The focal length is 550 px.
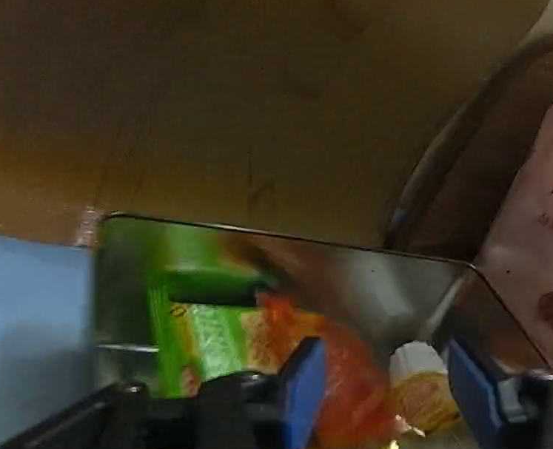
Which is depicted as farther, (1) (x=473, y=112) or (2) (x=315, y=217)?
(2) (x=315, y=217)

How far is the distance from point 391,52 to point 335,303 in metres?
0.143

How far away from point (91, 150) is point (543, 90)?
0.945ft

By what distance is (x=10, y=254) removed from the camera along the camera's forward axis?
282 mm

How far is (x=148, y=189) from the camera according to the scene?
1.095 ft

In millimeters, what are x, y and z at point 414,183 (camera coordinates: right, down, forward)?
(97, -30, 382)

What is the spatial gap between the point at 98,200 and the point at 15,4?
128mm

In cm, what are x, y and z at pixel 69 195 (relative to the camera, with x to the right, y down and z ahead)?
(-12.5, -1.7, 31.4)

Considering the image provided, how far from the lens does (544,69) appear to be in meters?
0.326

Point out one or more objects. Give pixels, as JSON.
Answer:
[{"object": "orange wrapped snack", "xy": [354, 379]}, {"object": "open metal tin", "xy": [118, 298]}]

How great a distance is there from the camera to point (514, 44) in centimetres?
29.3

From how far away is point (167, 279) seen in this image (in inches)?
9.11

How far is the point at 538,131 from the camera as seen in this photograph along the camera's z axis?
336 millimetres

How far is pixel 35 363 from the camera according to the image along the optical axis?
9.29 inches

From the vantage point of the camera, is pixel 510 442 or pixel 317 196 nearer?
pixel 510 442

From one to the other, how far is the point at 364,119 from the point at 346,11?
7.6 cm

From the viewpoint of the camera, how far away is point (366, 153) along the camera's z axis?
350 mm
